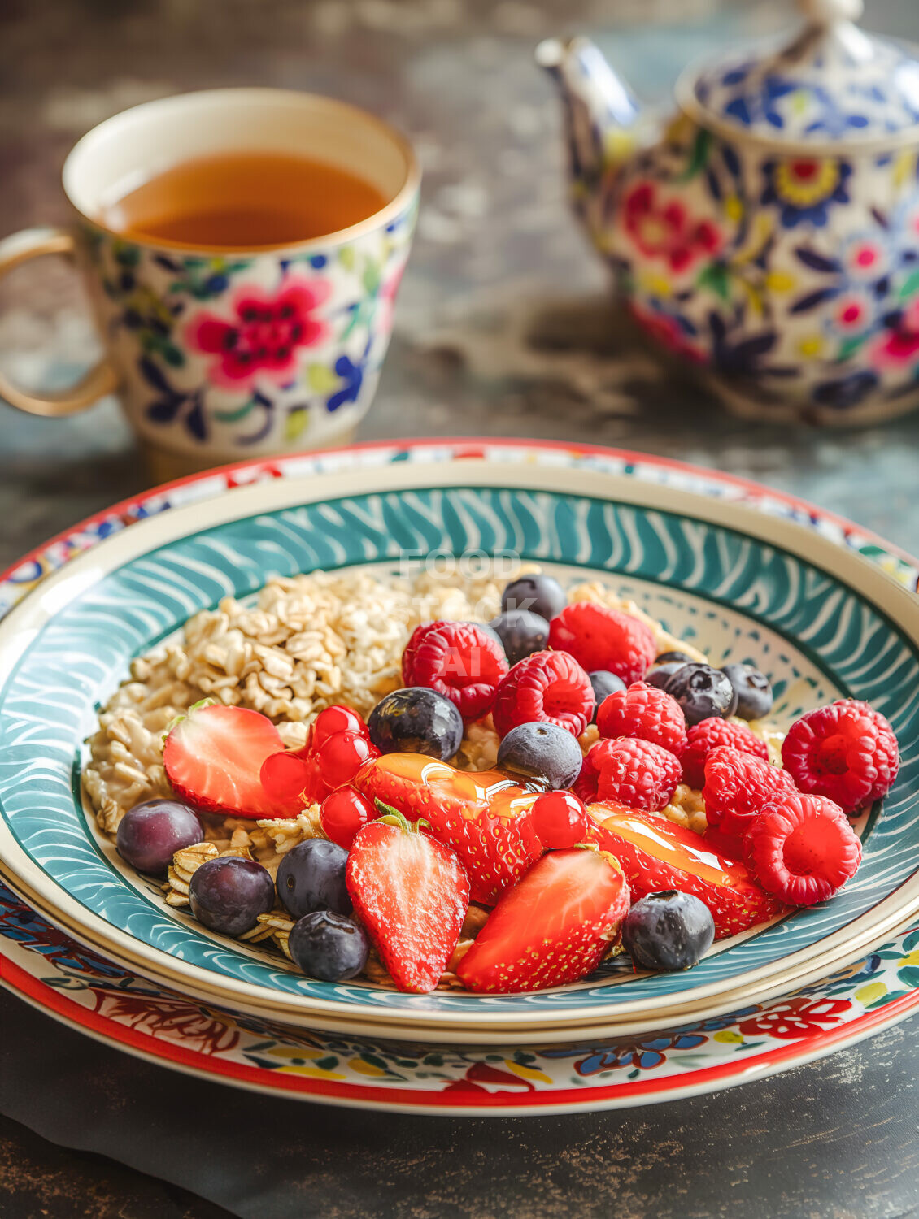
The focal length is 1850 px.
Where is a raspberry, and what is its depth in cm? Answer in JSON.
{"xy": [842, 753], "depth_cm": 36.5}
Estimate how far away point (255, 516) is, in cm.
43.7
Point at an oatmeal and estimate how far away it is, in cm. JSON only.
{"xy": [307, 680], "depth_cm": 39.2}
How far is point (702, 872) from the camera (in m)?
0.346
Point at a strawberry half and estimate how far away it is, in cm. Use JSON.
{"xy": [462, 814], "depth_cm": 34.8}
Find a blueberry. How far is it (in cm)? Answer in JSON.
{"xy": [416, 723], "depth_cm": 36.5}
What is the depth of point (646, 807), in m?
0.360
